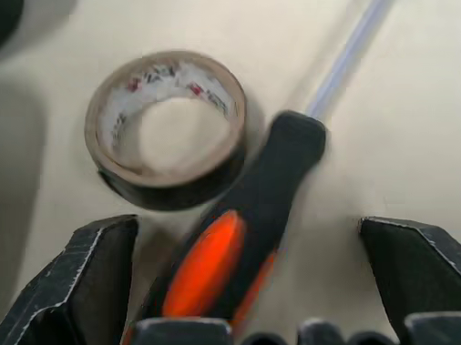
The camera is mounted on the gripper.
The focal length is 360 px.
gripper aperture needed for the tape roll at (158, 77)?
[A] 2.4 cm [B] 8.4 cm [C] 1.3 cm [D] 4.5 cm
D

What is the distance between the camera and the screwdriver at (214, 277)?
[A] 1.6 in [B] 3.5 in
B

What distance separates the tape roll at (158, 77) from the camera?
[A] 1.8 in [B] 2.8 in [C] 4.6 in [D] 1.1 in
C

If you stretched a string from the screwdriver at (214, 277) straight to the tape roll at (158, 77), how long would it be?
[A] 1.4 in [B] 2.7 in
B

